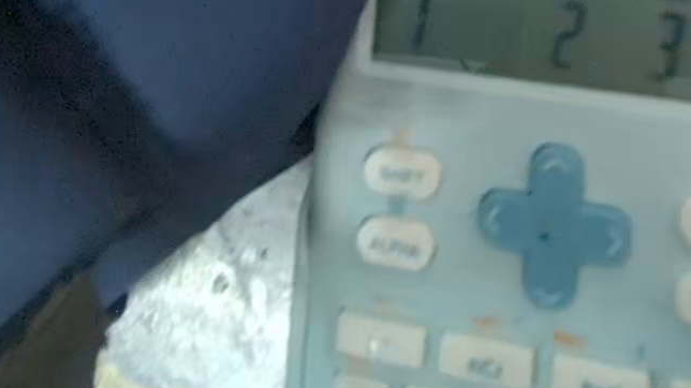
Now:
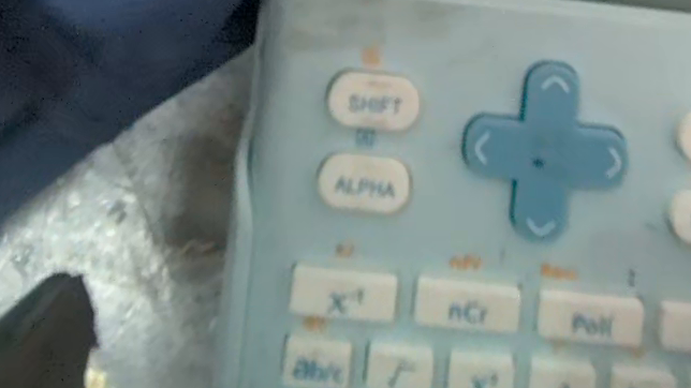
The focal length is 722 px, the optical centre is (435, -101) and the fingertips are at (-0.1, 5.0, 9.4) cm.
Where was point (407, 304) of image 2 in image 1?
[432, 354]
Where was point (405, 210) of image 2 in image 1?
[428, 270]
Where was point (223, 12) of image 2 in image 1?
[290, 125]
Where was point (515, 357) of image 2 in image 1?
out of view
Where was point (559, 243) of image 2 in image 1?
[569, 313]
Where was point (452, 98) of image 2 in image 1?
[468, 172]
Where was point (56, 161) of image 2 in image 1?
[164, 246]
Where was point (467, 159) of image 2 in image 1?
[482, 228]
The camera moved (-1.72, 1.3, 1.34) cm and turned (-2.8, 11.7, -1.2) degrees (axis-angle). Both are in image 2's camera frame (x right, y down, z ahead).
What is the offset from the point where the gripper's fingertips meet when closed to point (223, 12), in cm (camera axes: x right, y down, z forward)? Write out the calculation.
In image 1: (290, 125)
Lens distortion: small
Corrected for the turn = (290, 125) rotated by (2.8, -11.7, 1.2) degrees = (126, 95)
Shift in x = 126 - 223 = -97 px
Pixels from centre = 126 - 435 = -309 px
Depth = (focal length * move right - pixels from centre * move ahead) / shift = (722 * (-1.72) - (-309) * 1.34) / (-97) = (-1241.84 - (-414.06)) / (-97) = -827.78 / (-97) = 8.5 cm
Right of the camera = (x - centre x) * depth / focal length = (223 - 435) * 8.5 / 722 = -2.5 cm
Down from the camera = (y - centre y) * depth / focal length = (12 - (-101)) * 8.5 / 722 = 1.3 cm
From the fingertips = (right, down, depth) - fingertips = (-2.5, 1.3, 8.5) - (-0.1, 5.0, 9.4) = (-2.4, -3.7, -0.9) cm
Between the fingers? no
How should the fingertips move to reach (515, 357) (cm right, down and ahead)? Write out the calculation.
In image 1: out of view, so can't triangulate
Depth by eye ≈ 9.4 cm
Right of the camera ≈ 1.1 cm
Down from the camera ≈ 5.6 cm
From the fingertips = (right, down, depth) - fingertips = (1.1, 5.6, 9.4) - (-0.1, 5.0, 9.4) = (1.2, 0.6, 0.0) cm
Between the fingers? yes
